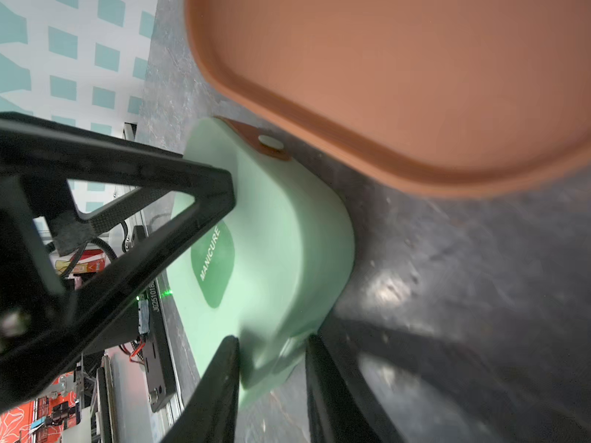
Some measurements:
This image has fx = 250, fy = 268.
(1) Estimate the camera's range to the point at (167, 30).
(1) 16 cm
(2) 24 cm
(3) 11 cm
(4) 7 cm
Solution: 2
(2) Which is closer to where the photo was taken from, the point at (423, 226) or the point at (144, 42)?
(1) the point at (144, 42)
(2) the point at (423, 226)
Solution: 2
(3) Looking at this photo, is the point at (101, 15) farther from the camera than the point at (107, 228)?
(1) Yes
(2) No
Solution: 1
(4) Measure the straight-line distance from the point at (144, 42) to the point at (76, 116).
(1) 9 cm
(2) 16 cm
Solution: 2
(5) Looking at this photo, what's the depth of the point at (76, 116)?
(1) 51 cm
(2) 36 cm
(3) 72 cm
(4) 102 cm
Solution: 2
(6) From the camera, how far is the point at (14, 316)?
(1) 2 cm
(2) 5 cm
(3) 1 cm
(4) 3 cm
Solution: 2
